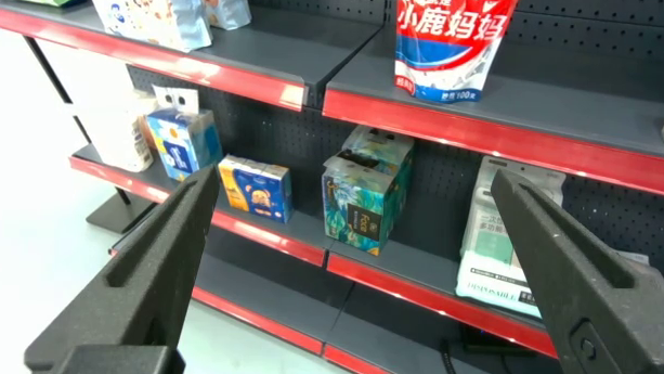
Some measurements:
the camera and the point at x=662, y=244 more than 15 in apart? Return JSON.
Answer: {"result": true}
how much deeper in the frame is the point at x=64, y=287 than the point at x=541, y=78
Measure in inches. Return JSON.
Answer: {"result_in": 27.3}
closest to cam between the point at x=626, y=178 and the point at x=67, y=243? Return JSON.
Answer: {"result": "point at x=626, y=178"}
